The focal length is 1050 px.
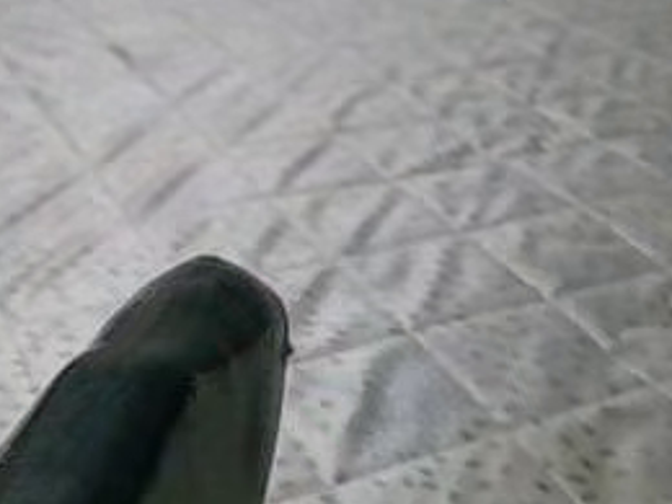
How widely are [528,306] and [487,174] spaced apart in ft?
0.623

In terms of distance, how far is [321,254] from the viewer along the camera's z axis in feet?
2.323

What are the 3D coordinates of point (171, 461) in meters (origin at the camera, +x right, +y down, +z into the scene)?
(-0.011, 0.014, 0.072)

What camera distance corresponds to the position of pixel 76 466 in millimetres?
68

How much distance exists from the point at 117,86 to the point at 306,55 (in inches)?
7.25

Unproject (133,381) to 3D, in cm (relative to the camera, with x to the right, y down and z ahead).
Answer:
(-1.4, 0.9, 7.5)

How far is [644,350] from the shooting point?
0.608 m

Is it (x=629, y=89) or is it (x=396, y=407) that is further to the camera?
(x=629, y=89)

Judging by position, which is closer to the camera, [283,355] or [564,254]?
[283,355]

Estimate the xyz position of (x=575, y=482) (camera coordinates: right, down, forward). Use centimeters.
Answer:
(11.8, 11.4, 50.9)

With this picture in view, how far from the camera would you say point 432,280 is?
0.677m

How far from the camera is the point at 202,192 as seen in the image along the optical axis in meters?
0.786

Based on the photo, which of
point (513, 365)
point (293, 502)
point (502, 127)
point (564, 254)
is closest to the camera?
point (293, 502)

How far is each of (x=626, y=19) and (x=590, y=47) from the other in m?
0.117

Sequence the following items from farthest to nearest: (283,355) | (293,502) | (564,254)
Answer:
(564,254) > (293,502) > (283,355)

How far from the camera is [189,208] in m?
0.765

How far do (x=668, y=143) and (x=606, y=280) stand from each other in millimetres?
247

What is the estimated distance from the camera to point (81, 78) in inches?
39.00

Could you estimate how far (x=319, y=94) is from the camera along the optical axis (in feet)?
3.146

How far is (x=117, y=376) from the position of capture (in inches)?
3.00

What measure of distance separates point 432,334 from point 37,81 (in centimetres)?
52.5

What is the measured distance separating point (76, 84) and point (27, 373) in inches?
17.58
